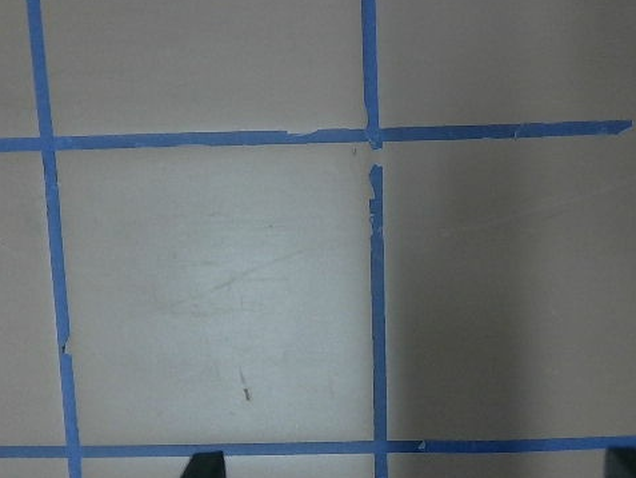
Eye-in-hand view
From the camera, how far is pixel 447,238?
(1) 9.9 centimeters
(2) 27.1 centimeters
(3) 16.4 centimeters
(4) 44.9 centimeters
(4)
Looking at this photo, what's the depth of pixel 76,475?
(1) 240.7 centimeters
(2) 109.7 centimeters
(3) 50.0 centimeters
(3)
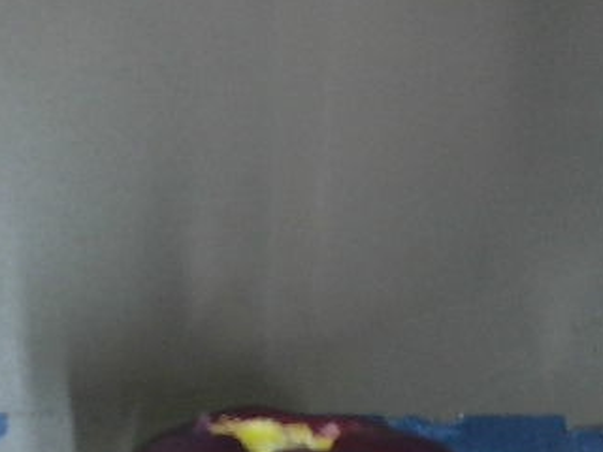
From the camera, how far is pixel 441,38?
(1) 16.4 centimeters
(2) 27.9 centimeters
(1)
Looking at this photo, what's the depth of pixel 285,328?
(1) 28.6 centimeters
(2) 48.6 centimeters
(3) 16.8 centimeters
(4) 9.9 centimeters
(3)
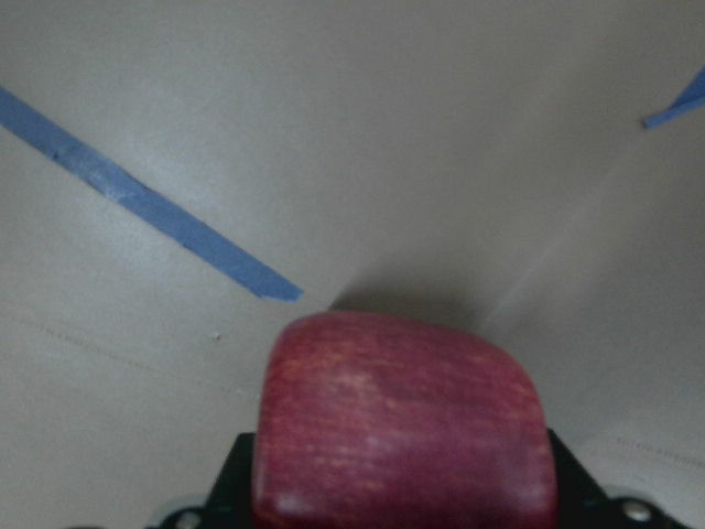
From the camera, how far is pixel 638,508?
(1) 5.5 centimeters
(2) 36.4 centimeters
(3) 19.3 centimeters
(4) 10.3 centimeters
(4)
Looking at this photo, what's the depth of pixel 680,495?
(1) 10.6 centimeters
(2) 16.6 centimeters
(2)
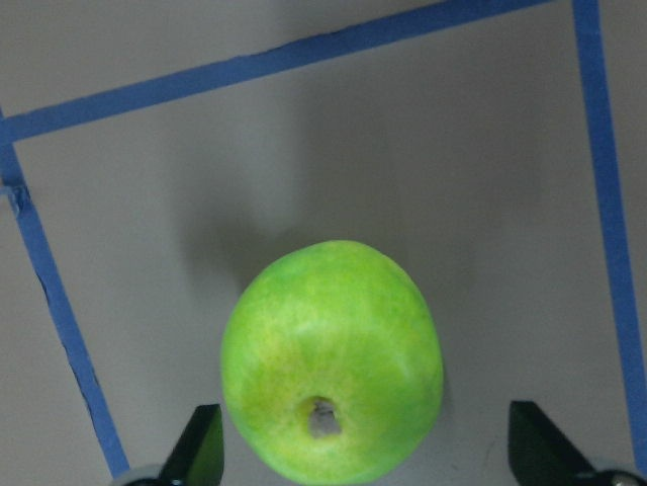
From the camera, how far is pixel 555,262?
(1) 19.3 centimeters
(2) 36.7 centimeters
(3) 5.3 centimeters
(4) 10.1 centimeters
(1)
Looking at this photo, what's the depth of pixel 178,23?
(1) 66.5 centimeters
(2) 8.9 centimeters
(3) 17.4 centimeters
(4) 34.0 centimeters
(3)
